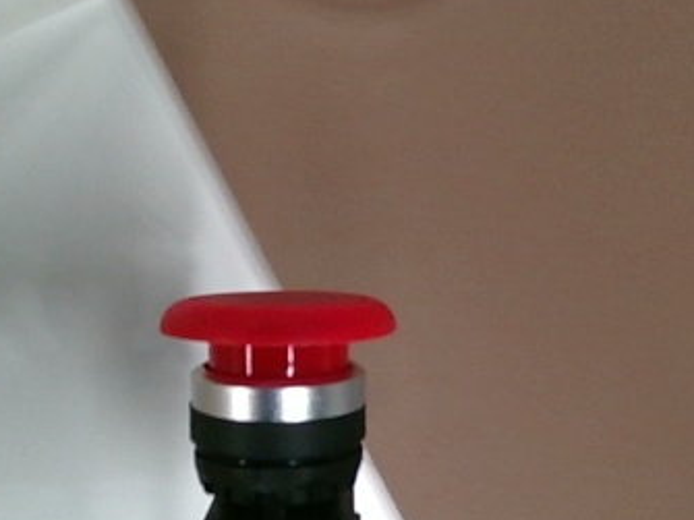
Which of the two, the red mushroom cap at column 278, row 322 or the spot at column 516, row 71, is further from the camera?
spot at column 516, row 71
Which of the two, the spot at column 347, row 340 or the spot at column 436, row 452, is further from the camera?
spot at column 436, row 452
Which of the two, the spot at column 77, row 94 or the spot at column 562, row 284, is further from the camera?
spot at column 562, row 284
Which of the two, the spot at column 164, row 119 or the spot at column 438, row 75, is further from the camera?
spot at column 438, row 75
how far away is the red mushroom cap at column 278, row 322 from the spot at column 77, row 94
I need it in metres.
0.170
how far away is the spot at column 436, row 452 from the spot at column 347, row 340
I need it in metres.
0.308
What's the length of the vector from the spot at column 516, row 71 to the spot at column 164, row 119? I need it in metres.
0.241
